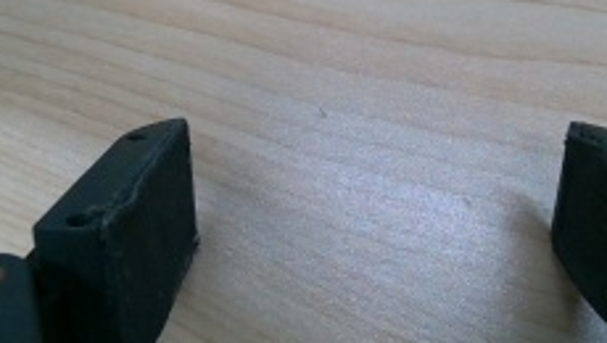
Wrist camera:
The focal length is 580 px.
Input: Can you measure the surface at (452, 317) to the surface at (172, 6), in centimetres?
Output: 9.0 centimetres
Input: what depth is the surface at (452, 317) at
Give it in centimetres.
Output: 10.0 centimetres
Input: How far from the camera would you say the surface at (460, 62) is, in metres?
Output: 0.123 metres
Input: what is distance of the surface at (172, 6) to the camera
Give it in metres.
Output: 0.132 metres
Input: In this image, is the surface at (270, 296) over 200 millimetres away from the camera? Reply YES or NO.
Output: NO
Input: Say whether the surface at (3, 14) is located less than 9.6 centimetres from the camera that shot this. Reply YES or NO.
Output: NO
